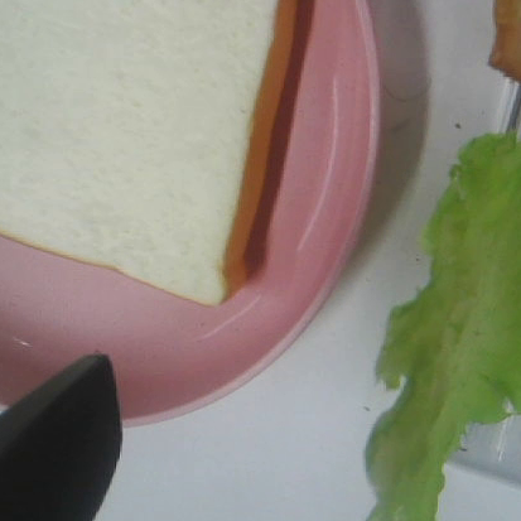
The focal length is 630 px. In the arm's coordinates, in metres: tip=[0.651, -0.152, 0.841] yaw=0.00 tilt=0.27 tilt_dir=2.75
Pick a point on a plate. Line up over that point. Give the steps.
Plate: pixel (20, 309)
Spot straight below the gripper: (402, 246)
Error right in the picture ≈ -0.141 m
Error up in the picture ≈ -0.032 m
Picture right, in the arm's axes = (cos(yaw), sin(yaw)) = (cos(0.00), sin(0.00)) = (1.000, 0.000)
Picture up, in the arm's axes = (-sin(yaw), cos(yaw)) = (0.000, 1.000)
Move = error right × picture right + error up × picture up = -0.141 × (1.000, 0.000) + (-0.032) × (0.000, 1.000) = (-0.141, -0.032) m
Target = tip + move = (0.651, -0.152) + (-0.141, -0.032) = (0.510, -0.184) m
Length of the move = √((-0.141)² + (-0.032)²) = 0.145 m
Lined up before moving (within 0.02 m)? 0.145 ≥ 0.02, so no
